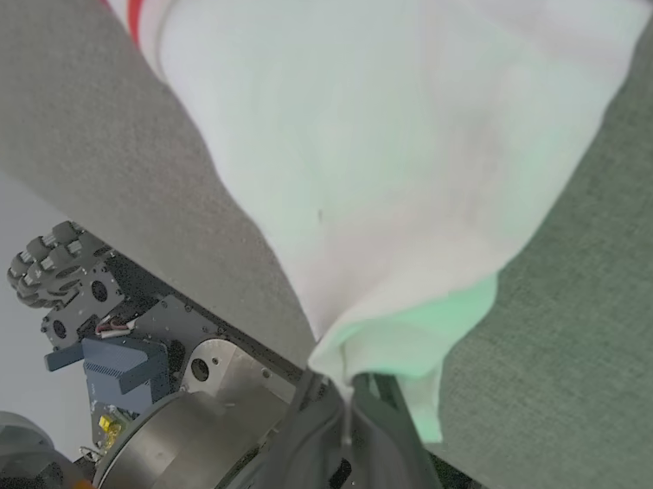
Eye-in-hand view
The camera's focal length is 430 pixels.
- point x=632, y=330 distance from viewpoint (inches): 3.8
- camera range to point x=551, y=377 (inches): 4.3
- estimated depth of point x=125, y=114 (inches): 6.1
